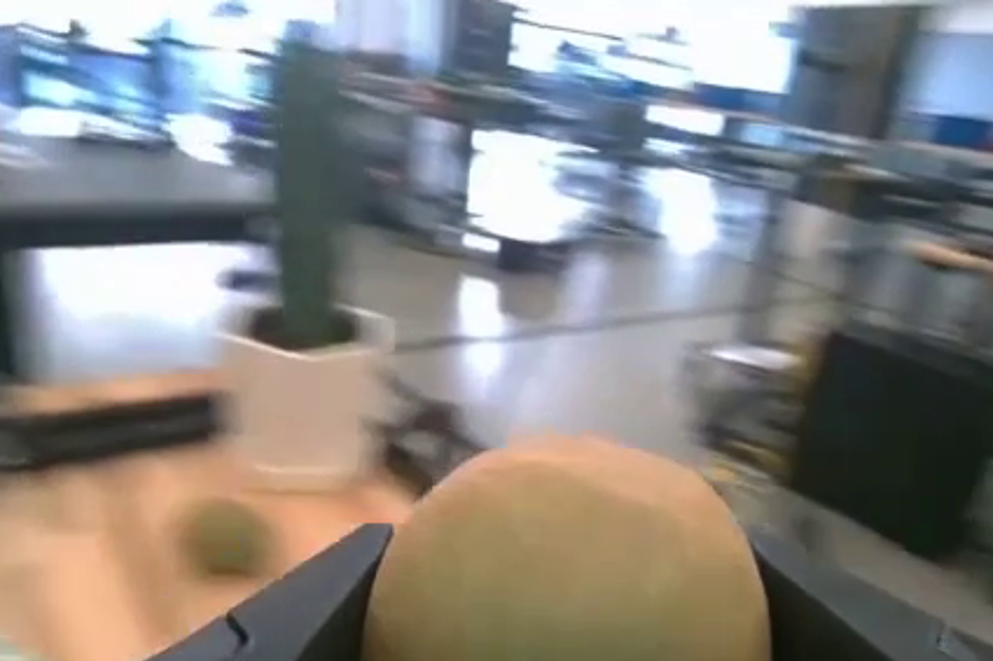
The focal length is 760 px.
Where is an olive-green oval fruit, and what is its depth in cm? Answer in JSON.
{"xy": [566, 655], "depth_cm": 7.4}
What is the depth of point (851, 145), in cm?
252.6
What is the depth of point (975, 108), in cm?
303.3
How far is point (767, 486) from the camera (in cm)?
241.2
